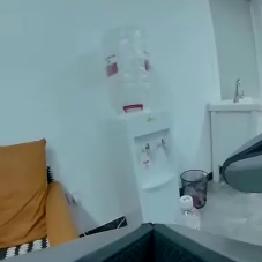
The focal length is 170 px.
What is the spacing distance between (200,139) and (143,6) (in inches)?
53.04

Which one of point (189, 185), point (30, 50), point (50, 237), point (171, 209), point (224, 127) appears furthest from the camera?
point (224, 127)

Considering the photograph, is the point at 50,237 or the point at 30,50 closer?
the point at 50,237

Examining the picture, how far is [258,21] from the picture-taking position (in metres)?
2.387

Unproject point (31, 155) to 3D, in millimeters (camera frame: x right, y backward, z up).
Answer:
(-553, -902, -129)

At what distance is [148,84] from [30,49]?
763mm

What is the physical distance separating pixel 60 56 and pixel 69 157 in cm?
66.1

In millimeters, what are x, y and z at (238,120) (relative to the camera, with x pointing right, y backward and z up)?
(994, -1432, 107)

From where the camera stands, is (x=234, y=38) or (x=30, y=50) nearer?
(x=30, y=50)

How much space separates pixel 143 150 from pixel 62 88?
0.645 m

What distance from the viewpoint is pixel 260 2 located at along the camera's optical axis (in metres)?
2.297

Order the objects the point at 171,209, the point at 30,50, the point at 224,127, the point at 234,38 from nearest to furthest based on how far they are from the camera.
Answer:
1. the point at 30,50
2. the point at 171,209
3. the point at 224,127
4. the point at 234,38

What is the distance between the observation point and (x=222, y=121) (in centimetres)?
159.2

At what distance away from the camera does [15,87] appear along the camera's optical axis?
0.943 metres

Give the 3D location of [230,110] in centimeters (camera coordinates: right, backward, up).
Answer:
(93.2, -147.6, 20.7)

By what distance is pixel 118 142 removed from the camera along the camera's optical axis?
1.051m

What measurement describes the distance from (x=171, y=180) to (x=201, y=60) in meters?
1.272

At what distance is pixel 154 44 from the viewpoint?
4.443 feet

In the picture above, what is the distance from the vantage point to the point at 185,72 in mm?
1531

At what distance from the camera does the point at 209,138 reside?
1755 millimetres

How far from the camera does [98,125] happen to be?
1.198m

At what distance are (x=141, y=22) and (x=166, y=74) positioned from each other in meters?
0.479

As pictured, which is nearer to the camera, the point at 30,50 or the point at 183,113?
the point at 30,50
